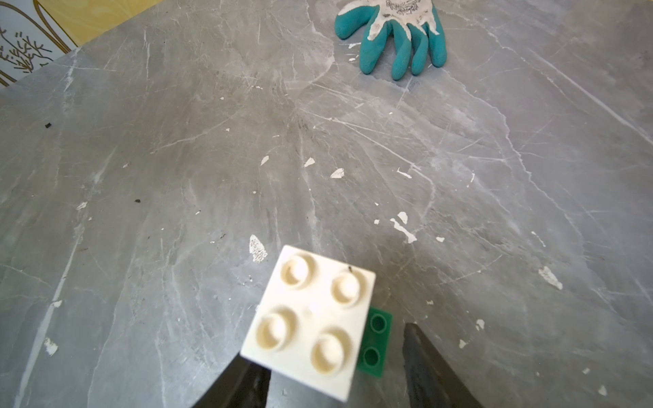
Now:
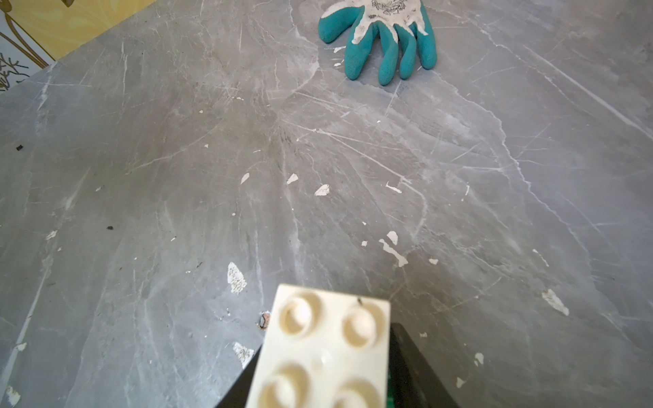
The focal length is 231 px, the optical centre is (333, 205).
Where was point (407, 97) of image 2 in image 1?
[418, 92]
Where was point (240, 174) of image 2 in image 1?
[260, 156]
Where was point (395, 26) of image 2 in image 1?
[408, 25]
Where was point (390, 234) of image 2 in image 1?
[400, 214]
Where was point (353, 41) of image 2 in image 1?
[369, 37]
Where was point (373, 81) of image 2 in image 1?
[386, 76]
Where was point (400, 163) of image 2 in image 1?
[410, 151]
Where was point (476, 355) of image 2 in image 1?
[478, 321]
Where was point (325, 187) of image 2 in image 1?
[341, 170]
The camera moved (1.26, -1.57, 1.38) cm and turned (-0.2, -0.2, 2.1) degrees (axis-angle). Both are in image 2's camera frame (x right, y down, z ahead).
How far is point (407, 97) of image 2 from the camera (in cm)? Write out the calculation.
In image 1: (418, 92)
Lens distortion: small, but non-square pixels can throw off triangulation
Estimated depth ≈ 23.0 cm
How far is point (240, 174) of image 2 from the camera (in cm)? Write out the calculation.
In image 1: (260, 156)
Lens distortion: small
Without the rotation = (260, 156) rotated by (0.2, 0.2, -2.1) degrees = (259, 158)
Parallax in x = 259 - 240 = 19 px
Pixels from centre = 259 - 333 = -74 px
Depth = (focal length · move right - pixels from centre · move ahead) / parallax = (231 · 1.26 - (-74) · 1.38) / 19 = (291.06 - (-102.12)) / 19 = 393.18 / 19 = 20.7 cm
